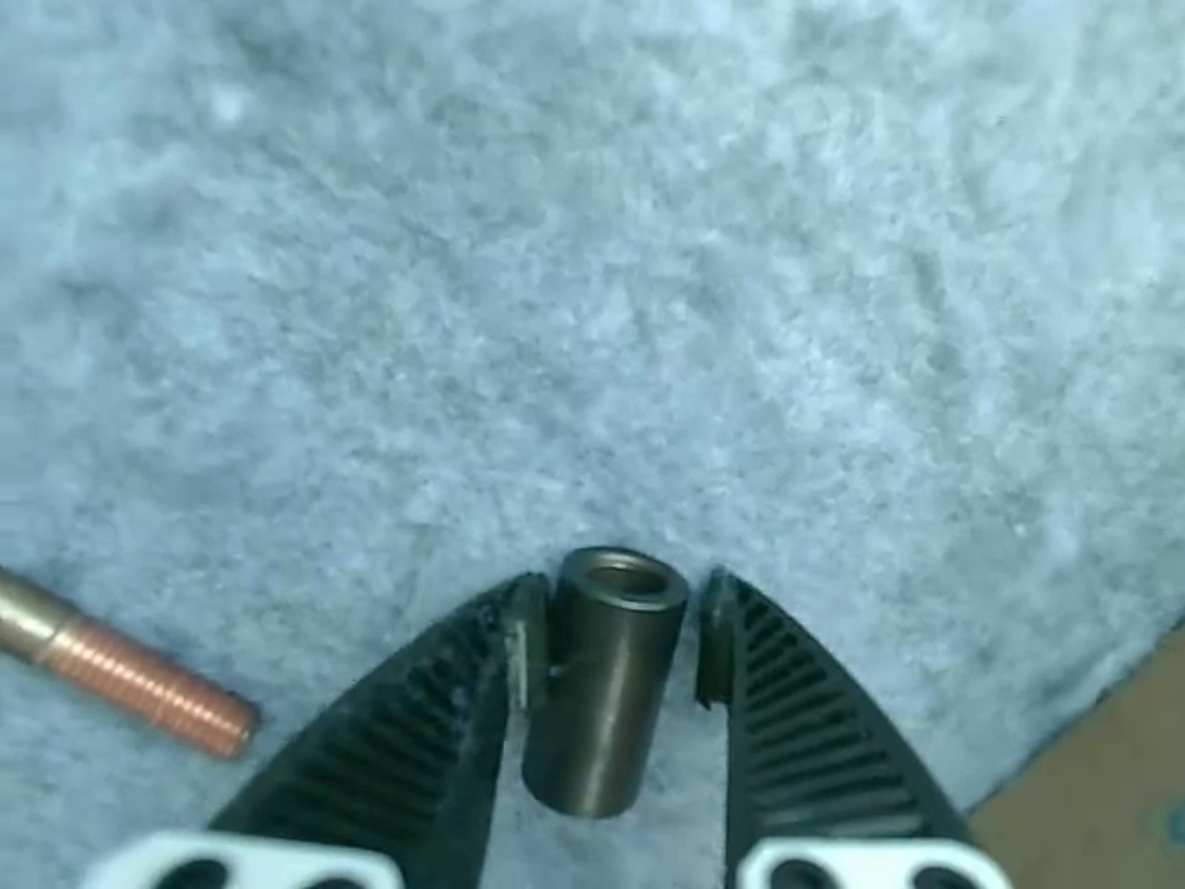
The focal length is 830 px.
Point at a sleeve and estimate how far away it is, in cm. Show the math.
Pixel: (597, 712)
Edges: (566, 814), (631, 551)
Size in the image = sqrt((631 - 566)^2 + (814 - 551)^2) = 271 px
Actual size ≈ 3.7 cm
Depth = focal length * actual size / size in the image = 830 * 3.7 / 271 = 11.3 cm
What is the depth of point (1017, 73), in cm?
10.3
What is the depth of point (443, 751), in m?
0.090
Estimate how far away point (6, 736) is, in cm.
12.8
